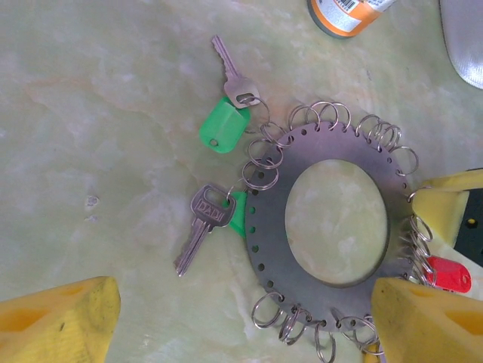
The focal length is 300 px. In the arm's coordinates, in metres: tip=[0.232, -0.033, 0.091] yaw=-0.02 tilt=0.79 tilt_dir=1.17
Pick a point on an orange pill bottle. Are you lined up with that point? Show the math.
Orange pill bottle: at (343, 11)
Going straight down, the gripper lands at: (195, 260)
Offset right in the picture: about 0.089 m
Offset up in the picture: about 0.169 m
Picture right, in the arm's axes = (cos(yaw), sin(yaw)) = (cos(-0.02), sin(-0.02)) = (1.000, -0.020)
Picture up, in the arm's axes = (-sin(yaw), cos(yaw)) = (0.020, 1.000)
Move = offset right * picture right + offset up * picture up = 0.089 * (1.000, -0.020) + 0.169 * (0.020, 1.000) = (0.092, 0.167) m
New position = tip + move = (0.232, -0.033) + (0.092, 0.167) = (0.324, 0.134) m
Length of the move = sqrt(0.092^2 + 0.167^2) = 0.191 m
Lined up (within 0.02 m)? 0.191 >= 0.02, so no
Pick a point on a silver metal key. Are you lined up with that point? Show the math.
Silver metal key: at (205, 219)
Going straight down, the gripper lands at: (195, 260)
Offset right in the picture: about 0.005 m
Offset up in the picture: about 0.023 m
Picture right, in the arm's axes = (cos(yaw), sin(yaw)) = (cos(-0.02), sin(-0.02)) = (1.000, -0.020)
Picture up, in the arm's axes = (-sin(yaw), cos(yaw)) = (0.020, 1.000)
Move = offset right * picture right + offset up * picture up = 0.005 * (1.000, -0.020) + 0.023 * (0.020, 1.000) = (0.005, 0.023) m
New position = tip + move = (0.232, -0.033) + (0.005, 0.023) = (0.237, -0.010) m
Length of the move = sqrt(0.005^2 + 0.023^2) = 0.024 m
Lined up (within 0.02 m)? 0.024 >= 0.02, so no
